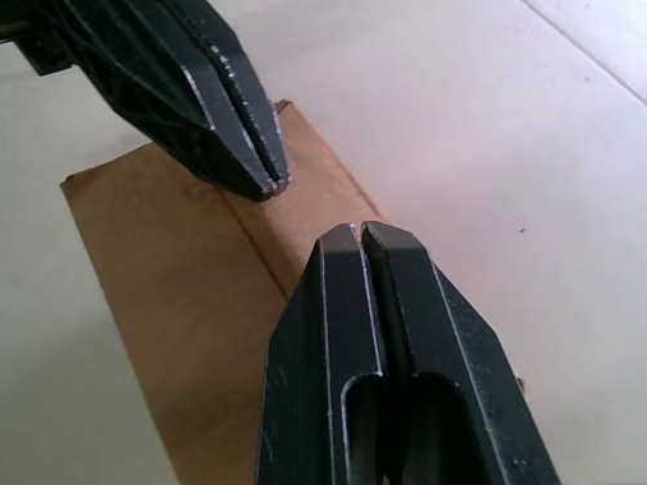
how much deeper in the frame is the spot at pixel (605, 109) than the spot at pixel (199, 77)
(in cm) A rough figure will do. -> 10 centimetres
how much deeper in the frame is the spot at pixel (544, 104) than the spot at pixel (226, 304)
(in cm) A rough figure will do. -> 10 centimetres
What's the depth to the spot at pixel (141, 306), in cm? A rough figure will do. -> 11 centimetres
